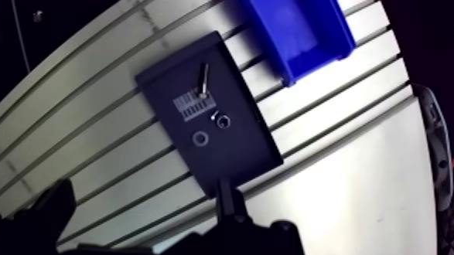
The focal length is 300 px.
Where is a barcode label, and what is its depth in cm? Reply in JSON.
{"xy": [192, 106], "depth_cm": 41.3}
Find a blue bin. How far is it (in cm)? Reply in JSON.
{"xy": [305, 37], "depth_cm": 37.7}
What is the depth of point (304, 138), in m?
0.435
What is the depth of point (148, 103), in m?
0.420
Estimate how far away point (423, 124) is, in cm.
40.8
